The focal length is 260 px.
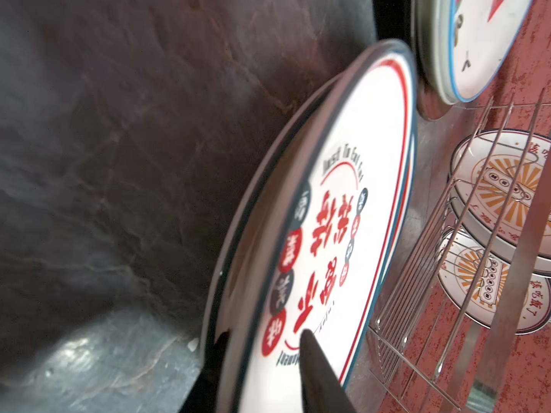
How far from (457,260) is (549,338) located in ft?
1.725

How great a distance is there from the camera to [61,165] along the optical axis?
0.062m

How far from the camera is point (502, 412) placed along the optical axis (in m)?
0.679

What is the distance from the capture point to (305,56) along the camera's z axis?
11.4 centimetres

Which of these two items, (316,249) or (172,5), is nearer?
(172,5)

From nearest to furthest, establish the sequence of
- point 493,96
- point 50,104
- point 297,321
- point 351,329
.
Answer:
1. point 50,104
2. point 297,321
3. point 351,329
4. point 493,96

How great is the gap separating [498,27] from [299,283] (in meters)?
0.264

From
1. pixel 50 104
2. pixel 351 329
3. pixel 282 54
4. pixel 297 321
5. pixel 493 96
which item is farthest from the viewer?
pixel 493 96

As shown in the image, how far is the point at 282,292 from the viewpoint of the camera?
113mm

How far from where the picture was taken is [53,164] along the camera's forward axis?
0.061m

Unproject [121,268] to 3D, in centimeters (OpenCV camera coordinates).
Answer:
(-4.9, 1.8, 8.1)

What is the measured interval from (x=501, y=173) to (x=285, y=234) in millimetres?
403

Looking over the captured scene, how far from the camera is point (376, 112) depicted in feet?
0.435

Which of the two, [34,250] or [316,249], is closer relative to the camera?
[34,250]

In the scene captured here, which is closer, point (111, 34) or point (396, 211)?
point (111, 34)

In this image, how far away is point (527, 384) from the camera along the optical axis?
2.282ft

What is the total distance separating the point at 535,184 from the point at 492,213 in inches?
3.01

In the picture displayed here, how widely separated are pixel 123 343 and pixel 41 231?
0.155 ft

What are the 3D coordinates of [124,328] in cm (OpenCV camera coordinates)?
(-5.2, 3.9, 8.8)

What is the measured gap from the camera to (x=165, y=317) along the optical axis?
3.92 inches

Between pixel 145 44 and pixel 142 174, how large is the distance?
34 mm

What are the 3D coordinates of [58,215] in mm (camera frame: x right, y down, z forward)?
(-56, 2, 64)

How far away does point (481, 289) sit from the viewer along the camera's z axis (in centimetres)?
46.8
